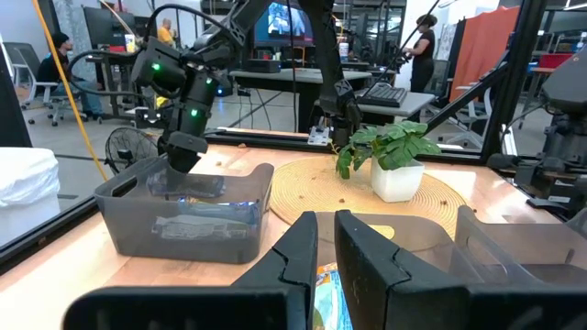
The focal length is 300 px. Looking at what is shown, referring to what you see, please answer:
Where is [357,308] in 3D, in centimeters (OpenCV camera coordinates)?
(1.7, 3.8, 8.1)

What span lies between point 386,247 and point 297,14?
1.660 meters

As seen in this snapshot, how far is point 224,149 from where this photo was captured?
756mm

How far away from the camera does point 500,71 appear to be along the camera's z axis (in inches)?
25.92

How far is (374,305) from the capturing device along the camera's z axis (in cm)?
6.8

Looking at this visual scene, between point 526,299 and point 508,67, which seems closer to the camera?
point 526,299

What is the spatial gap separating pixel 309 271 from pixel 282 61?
4.557 feet

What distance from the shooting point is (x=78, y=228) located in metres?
0.404

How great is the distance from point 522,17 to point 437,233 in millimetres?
593

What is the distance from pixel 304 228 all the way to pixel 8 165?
164.1cm

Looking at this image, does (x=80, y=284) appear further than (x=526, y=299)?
Yes

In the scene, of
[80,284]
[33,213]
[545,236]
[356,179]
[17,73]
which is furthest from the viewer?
[17,73]

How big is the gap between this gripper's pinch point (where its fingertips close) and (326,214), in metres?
0.220

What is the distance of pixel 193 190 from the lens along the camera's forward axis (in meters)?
0.461

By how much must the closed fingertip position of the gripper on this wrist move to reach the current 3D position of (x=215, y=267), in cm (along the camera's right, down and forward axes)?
(-10.6, 9.8, 24.2)

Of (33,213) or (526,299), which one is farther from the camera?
(33,213)

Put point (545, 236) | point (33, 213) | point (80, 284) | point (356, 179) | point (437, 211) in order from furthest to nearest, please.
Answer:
point (33, 213)
point (356, 179)
point (437, 211)
point (545, 236)
point (80, 284)

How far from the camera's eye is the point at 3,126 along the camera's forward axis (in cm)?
177.9

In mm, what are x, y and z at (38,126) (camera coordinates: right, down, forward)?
(-3421, -551, 3894)

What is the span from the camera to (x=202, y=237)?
0.341 metres

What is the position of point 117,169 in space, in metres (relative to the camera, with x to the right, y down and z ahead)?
(-1.282, 0.005, 2.122)

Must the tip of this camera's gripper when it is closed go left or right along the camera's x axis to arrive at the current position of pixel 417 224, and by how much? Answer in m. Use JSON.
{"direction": "right", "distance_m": 0.119}

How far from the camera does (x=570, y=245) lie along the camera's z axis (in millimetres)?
369

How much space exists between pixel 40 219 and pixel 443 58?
477.1 cm

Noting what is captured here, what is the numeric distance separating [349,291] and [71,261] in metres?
0.387

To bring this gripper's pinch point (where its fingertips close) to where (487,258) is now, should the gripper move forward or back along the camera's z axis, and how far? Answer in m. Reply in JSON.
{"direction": "forward", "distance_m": 0.191}

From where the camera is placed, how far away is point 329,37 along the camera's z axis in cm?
62.2
